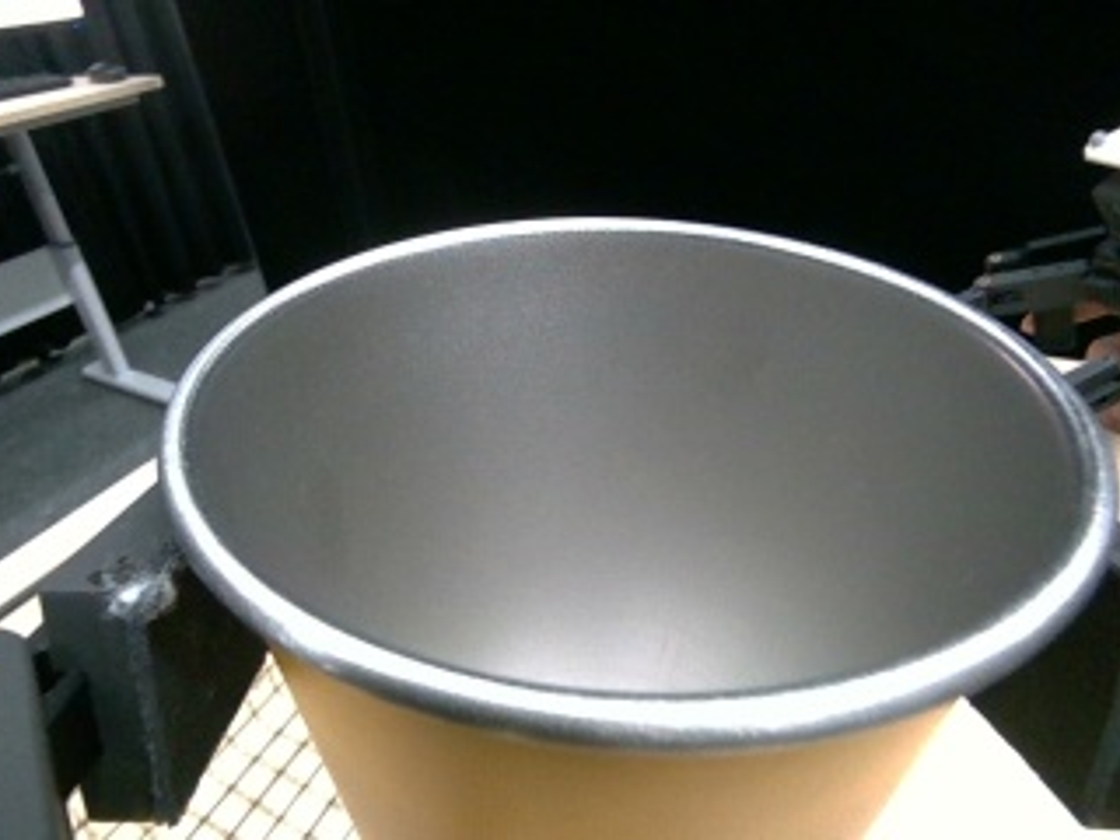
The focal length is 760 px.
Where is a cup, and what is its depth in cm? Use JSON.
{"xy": [638, 509], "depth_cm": 12.2}
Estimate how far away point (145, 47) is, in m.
2.077
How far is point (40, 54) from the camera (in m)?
1.780
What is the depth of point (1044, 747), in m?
0.075
